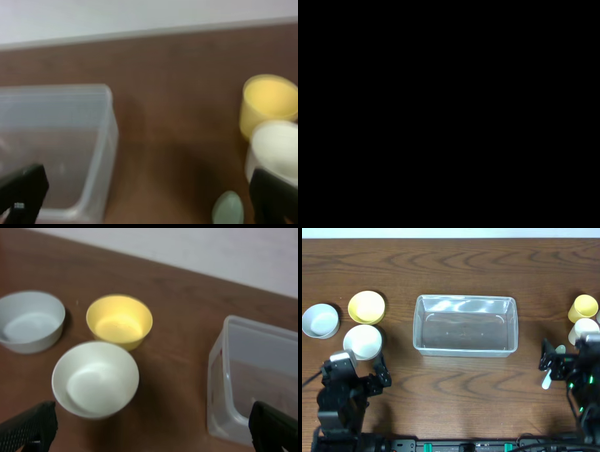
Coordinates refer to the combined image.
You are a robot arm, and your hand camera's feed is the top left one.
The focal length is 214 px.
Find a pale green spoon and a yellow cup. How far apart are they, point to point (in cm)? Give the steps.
Pale green spoon: pixel (227, 209), depth ≈ 27.6 cm
Yellow cup: pixel (272, 102), depth ≈ 31.2 cm
Offset across the image ≈ 16.1 cm
Depth offset = 31.2 − 27.6 = 3.6 cm
Straight-line distance = √(offset across the image² + depth offset²) = √(16.1² + 3.6²) = 16.5 cm
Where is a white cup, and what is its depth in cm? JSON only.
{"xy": [289, 154], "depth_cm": 26.6}
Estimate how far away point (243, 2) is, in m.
0.498
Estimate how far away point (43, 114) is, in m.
0.381
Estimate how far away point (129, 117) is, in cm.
40.0
